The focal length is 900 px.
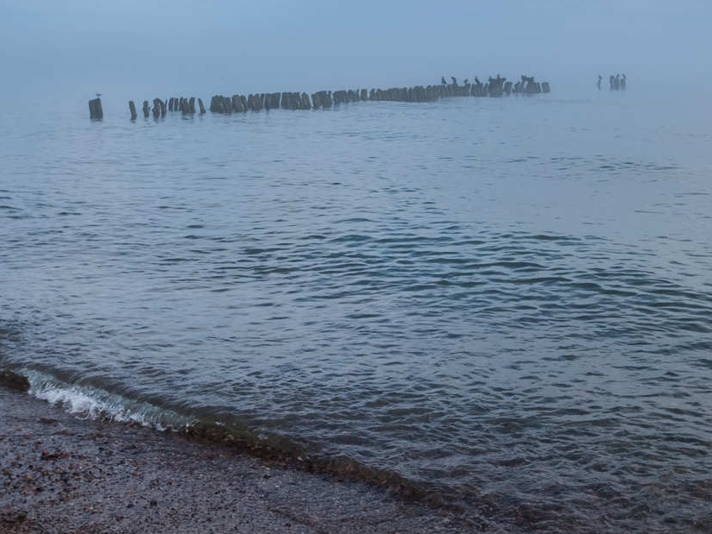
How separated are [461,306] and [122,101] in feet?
225

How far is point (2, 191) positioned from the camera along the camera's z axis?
86.6 ft

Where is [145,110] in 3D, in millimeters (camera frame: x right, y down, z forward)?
(-12015, -9139, 53486)

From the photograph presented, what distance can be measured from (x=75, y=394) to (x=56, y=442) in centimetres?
152

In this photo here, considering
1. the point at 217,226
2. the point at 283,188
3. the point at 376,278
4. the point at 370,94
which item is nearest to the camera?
the point at 376,278

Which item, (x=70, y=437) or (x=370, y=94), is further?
(x=370, y=94)

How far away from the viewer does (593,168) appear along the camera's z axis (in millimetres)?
30264

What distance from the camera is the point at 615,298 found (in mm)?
13427

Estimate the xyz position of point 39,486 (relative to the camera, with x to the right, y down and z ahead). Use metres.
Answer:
(-2.49, 1.73, 7.73)

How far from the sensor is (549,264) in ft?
52.0

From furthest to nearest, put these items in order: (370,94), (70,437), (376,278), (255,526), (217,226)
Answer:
(370,94), (217,226), (376,278), (70,437), (255,526)

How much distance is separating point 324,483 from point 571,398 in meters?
3.06

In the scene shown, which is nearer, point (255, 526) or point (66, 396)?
point (255, 526)

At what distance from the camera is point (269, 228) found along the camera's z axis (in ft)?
65.8

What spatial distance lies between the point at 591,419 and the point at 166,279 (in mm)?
8522

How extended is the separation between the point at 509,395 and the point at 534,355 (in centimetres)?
144

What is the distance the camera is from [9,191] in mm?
26227

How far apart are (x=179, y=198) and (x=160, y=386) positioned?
14.9 metres

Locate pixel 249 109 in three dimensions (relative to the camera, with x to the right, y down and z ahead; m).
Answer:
(-6.83, -10.40, 59.81)

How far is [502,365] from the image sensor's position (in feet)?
35.1

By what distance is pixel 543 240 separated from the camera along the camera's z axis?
18068mm

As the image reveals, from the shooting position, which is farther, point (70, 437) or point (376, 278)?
point (376, 278)

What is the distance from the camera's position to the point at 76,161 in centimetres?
3432
